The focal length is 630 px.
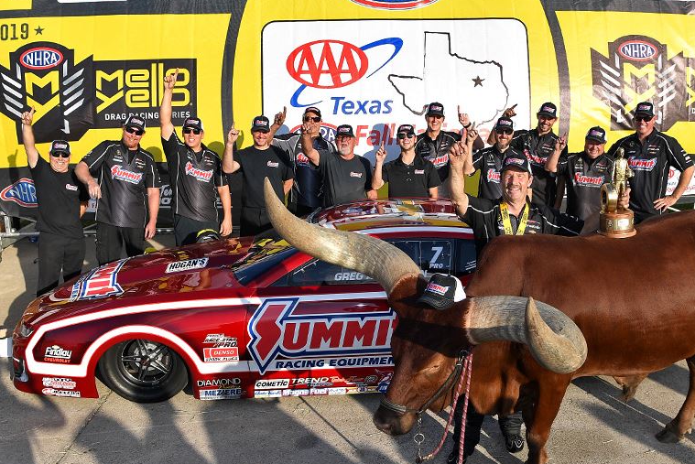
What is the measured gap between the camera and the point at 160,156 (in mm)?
8499

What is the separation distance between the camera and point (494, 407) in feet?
12.1

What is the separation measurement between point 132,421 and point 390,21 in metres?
5.80

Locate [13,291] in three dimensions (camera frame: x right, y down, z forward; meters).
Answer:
(-4.17, 0.74, 8.21)

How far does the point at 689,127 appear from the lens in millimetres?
8366

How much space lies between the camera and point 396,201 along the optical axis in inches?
233

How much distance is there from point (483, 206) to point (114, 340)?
296cm

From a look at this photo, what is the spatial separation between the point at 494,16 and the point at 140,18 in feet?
15.2

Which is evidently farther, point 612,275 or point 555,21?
point 555,21

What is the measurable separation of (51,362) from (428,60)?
5687 millimetres

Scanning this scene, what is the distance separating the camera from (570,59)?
8.21 meters

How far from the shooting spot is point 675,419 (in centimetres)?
448

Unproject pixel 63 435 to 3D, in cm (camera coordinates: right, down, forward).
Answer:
(-210, 151, 490)

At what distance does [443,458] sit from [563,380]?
1.24 m

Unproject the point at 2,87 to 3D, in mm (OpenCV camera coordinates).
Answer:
(-4448, -1874, 8402)

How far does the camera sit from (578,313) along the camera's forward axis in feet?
11.8

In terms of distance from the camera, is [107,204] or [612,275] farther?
[107,204]

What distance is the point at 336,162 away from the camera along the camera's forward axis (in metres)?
7.13

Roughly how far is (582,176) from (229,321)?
4063mm

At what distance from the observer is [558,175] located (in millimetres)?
7089

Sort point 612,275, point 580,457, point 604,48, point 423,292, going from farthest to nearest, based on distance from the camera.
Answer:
1. point 604,48
2. point 580,457
3. point 612,275
4. point 423,292

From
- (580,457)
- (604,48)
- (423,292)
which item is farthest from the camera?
(604,48)

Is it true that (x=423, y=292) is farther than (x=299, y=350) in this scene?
No
